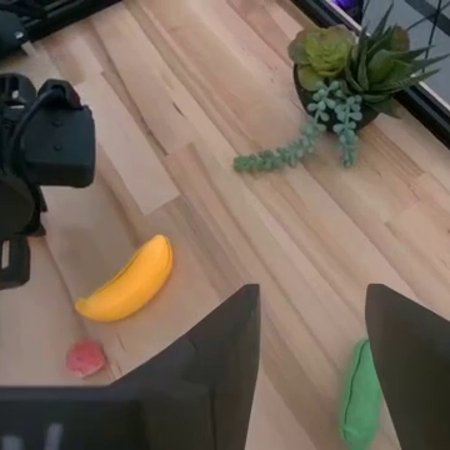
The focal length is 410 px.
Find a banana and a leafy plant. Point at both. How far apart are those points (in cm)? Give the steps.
Banana: pixel (121, 298), depth ~ 33.6 cm
Leafy plant: pixel (321, 45), depth ~ 37.9 cm
Gap in the image plane ~ 28.6 cm
Depth gap = 37.9 - 33.6 = 4.3 cm
Total distance = sqrt(gap in the image plane**2 + depth gap**2) = sqrt(28.6**2 + 4.3**2) = 28.9 cm
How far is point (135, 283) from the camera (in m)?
0.34
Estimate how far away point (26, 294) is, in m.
0.37
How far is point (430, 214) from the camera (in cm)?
38.7
